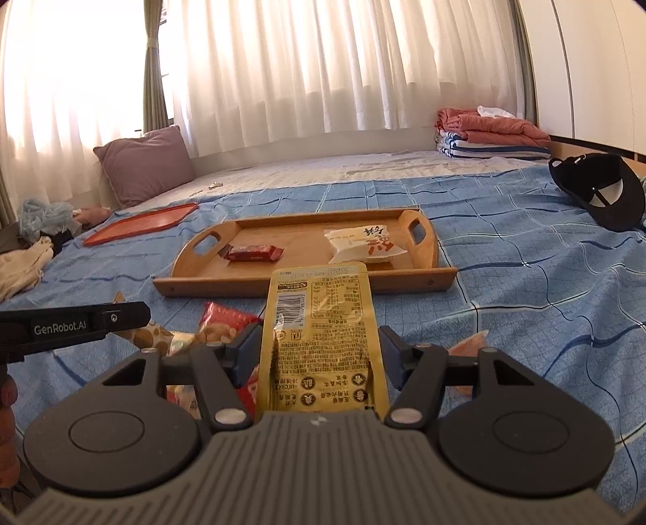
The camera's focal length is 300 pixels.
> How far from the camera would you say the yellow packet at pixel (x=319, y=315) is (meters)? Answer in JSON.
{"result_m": 0.138}
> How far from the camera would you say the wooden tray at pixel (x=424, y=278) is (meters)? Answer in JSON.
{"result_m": 0.308}
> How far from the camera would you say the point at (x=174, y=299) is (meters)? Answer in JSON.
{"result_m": 0.357}
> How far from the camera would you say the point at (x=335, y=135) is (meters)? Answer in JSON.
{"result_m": 1.634}
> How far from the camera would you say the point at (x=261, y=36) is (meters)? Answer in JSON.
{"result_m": 1.407}
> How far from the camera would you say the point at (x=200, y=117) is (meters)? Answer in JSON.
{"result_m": 1.663}
